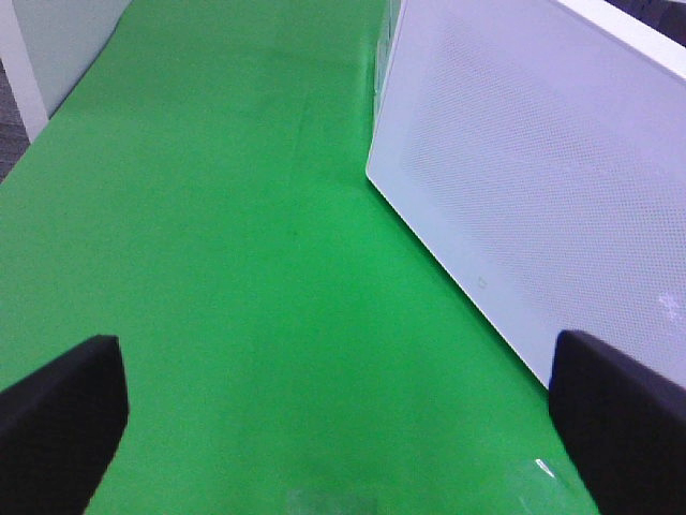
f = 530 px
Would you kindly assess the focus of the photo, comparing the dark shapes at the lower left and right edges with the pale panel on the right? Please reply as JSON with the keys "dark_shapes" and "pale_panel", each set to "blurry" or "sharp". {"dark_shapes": "blurry", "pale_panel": "sharp"}
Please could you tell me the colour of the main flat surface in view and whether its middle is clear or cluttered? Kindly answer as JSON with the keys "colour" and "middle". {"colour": "green", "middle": "clear"}
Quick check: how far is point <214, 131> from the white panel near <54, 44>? Close to 7.3 in.
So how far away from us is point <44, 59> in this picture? About 21.5 in from the camera.
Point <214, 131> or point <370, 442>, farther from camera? point <214, 131>
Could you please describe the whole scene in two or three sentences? A plain green surface fills most of the view, with a large pale panel rising along its right side and another pale upright panel at the top left. Two dark, blurry shapes, probably the gripper's fingers, reach in from the lower left and right edges. Nothing is clearly lying on the open green area between them, though there are a pale mark and a faint greyish patch near the bottom edge.
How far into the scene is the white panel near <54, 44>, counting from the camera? That's 22.0 in.
